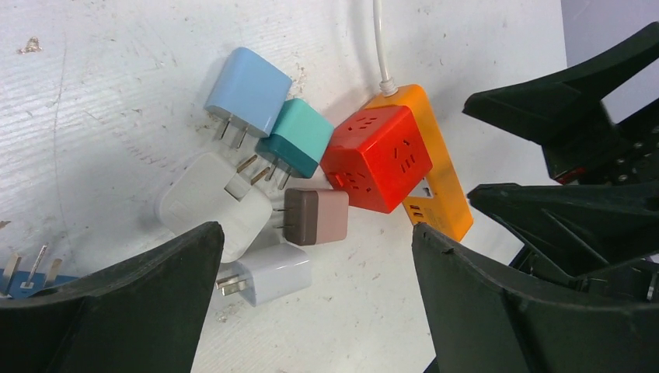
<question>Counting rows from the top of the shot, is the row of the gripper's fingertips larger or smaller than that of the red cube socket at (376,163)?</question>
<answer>The row number is larger for the gripper's fingertips.</answer>
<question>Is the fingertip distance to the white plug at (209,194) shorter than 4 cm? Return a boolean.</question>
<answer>False</answer>
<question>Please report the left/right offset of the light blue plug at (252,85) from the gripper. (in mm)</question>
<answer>Roughly 43 mm to the left.</answer>
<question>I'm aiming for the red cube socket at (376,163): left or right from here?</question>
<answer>From what I can see, right.</answer>
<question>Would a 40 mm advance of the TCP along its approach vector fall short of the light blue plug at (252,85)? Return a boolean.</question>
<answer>True</answer>
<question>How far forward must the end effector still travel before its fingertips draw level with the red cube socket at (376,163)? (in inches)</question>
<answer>Still 3.3 in.</answer>
